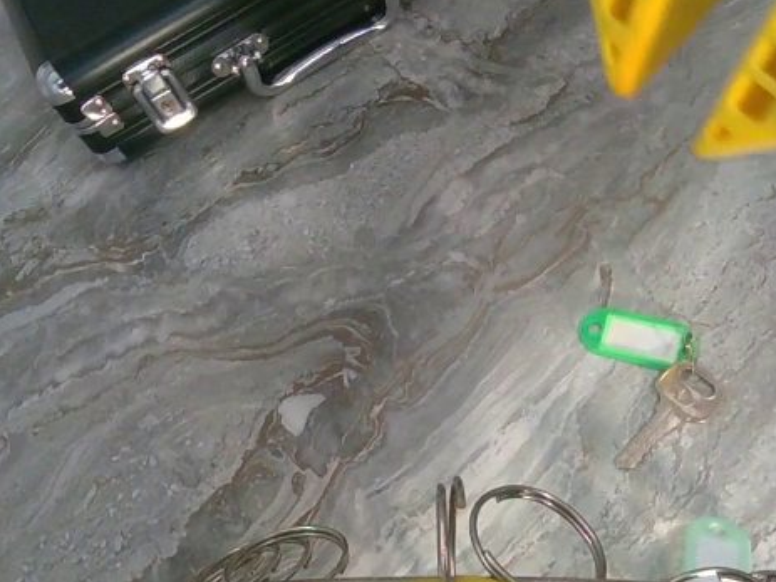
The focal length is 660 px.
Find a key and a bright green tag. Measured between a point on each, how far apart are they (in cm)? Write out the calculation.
Key: pixel (689, 398), depth ≈ 26.3 cm
Bright green tag: pixel (615, 334), depth ≈ 28.1 cm
Difference in the image plane ≈ 3.6 cm
Depth difference = 28.1 - 26.3 = 1.8 cm
Straight-line distance = √(difference in the image plane² + depth difference²) = √(3.6² + 1.8²) = 4.0 cm
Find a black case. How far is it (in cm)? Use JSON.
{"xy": [134, 49], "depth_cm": 34.2}
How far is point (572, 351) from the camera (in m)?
0.284
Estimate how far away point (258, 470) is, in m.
0.288
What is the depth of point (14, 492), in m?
0.309
